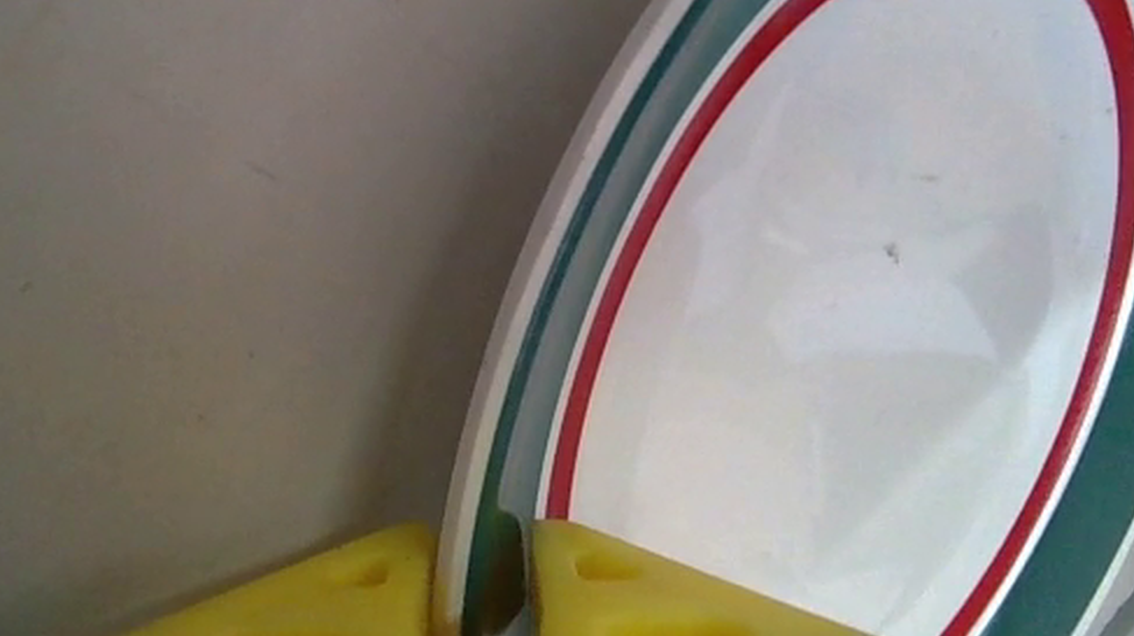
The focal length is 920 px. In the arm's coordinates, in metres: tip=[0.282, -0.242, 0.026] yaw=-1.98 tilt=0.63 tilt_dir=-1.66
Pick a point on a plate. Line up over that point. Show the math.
Plate: pixel (851, 334)
Spot straight below the gripper: (482, 570)
Error right in the image ~ 0.070 m
Error up in the image ~ 0.007 m
Image right, in the arm's axes = (cos(yaw), sin(yaw)) = (cos(-1.98), sin(-1.98)) = (-0.398, -0.917)
Image up, in the arm's axes = (-sin(yaw), cos(yaw)) = (0.917, -0.398)
Move = error right * image right + error up * image up = 0.070 * (-0.398, -0.917) + 0.007 * (0.917, -0.398) = (-0.021, -0.067) m
Target = tip + move = (0.282, -0.242) + (-0.021, -0.067) = (0.261, -0.309) m
Distance to move = sqrt((-0.021)**2 + (-0.067)**2) = 0.070 m
Lined up already (within 0.02 m)? 0.070 >= 0.02, so no
